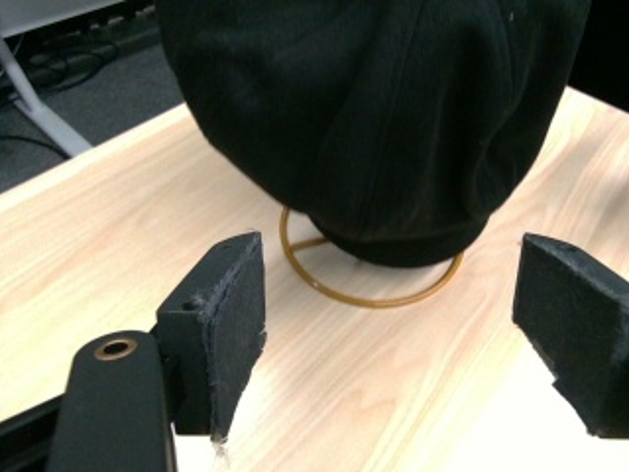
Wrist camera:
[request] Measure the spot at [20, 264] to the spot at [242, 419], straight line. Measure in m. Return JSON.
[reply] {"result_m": 0.221}
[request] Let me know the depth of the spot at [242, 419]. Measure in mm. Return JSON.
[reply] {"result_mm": 278}
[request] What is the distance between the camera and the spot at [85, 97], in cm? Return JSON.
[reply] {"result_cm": 159.4}
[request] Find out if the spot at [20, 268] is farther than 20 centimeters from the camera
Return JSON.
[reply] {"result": true}
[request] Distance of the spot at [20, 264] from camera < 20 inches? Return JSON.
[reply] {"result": true}
